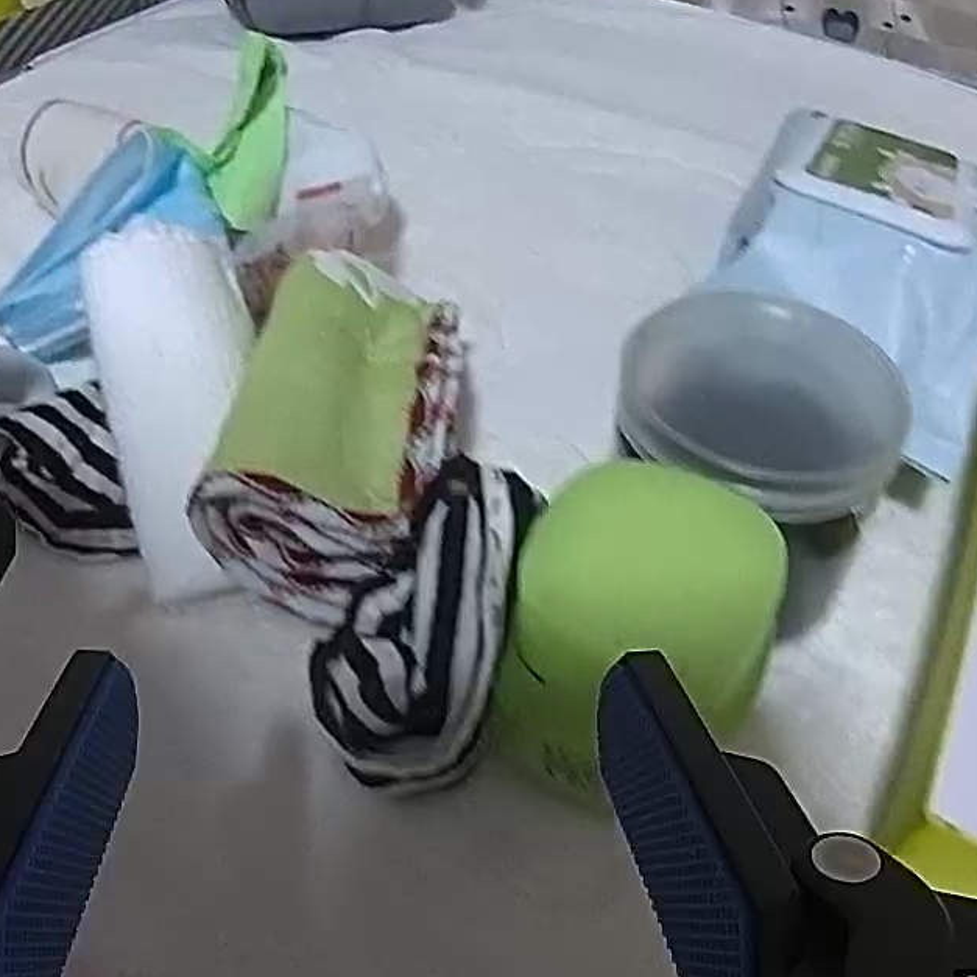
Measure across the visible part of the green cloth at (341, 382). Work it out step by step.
Real span: about 4.1 cm
Edges: (250, 356), (413, 404)
Span in the image = sqrt((413 - 250)^2 + (404 - 356)^2) = 170 px
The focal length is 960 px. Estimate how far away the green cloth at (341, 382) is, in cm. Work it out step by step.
Distance = focal length * real span / span in the image = 960 * 4.1 / 170 = 23.2 cm
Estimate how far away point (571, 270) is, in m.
0.342
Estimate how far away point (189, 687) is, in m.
0.218
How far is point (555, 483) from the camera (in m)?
0.263
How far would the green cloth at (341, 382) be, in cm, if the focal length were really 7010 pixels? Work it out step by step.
Distance = focal length * real span / span in the image = 7010 * 4.1 / 170 = 169.1 cm
